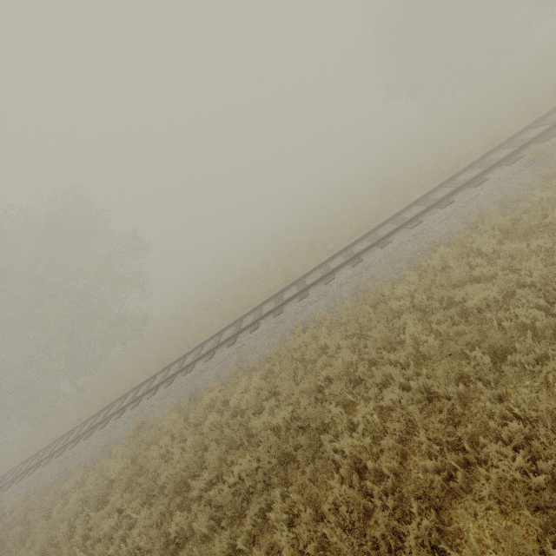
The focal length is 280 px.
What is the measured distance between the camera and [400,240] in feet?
32.4

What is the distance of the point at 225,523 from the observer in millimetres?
5469

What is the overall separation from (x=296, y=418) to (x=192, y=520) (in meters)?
3.03

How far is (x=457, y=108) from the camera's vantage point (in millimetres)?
27906

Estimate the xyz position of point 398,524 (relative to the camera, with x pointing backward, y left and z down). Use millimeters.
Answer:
(-3537, -1531, 3134)

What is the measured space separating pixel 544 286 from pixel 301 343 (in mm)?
5826

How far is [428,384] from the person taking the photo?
15.5 ft

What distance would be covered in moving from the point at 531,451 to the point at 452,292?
11.3 feet

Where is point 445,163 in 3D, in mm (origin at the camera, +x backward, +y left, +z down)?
(-14250, -8572, -5856)

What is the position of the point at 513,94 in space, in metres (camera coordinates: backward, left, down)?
(-17.19, -14.58, -11.36)

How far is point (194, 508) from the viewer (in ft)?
20.1

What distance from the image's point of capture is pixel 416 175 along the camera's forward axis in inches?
663

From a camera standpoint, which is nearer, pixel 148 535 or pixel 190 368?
pixel 148 535

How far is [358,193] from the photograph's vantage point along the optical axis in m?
23.6

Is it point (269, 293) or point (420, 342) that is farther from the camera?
point (269, 293)

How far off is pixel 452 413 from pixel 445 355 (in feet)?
4.23

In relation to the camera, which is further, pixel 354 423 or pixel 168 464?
pixel 168 464

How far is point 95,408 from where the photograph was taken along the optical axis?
18375mm

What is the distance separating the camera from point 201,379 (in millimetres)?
11156

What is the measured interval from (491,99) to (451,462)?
26.8m

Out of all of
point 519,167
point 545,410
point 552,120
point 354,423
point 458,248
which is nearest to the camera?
point 545,410

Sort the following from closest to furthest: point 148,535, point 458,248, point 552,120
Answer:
point 148,535, point 458,248, point 552,120
